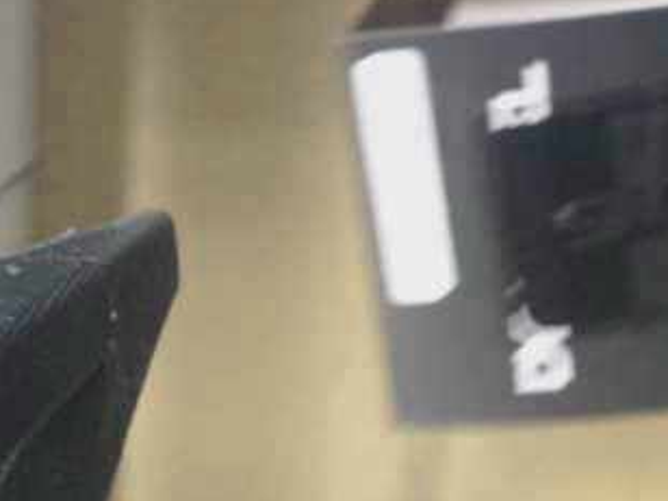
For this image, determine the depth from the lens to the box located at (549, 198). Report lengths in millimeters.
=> 189 mm
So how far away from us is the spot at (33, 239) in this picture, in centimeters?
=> 26.3 cm
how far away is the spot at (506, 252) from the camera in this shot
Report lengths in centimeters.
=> 19.2 cm
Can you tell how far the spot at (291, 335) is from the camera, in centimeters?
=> 26.2 cm
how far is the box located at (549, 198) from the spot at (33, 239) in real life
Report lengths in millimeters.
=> 112 mm
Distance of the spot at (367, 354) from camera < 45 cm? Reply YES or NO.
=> YES
